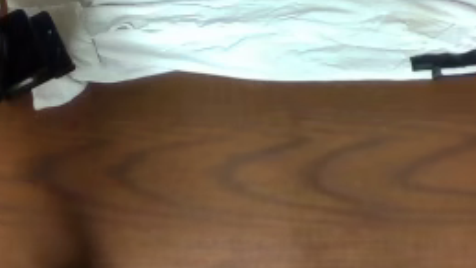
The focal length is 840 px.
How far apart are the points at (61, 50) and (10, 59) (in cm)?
5.4
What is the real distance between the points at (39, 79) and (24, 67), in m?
0.02
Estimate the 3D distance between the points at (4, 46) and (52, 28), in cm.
6.8
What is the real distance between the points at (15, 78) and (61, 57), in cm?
4.7
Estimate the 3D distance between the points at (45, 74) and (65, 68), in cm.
2.2
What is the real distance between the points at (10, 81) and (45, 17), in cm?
7.8
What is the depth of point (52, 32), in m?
0.78
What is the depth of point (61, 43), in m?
0.78
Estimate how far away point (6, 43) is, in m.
0.73
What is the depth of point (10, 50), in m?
0.74
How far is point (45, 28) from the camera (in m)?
0.79
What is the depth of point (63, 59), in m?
0.77
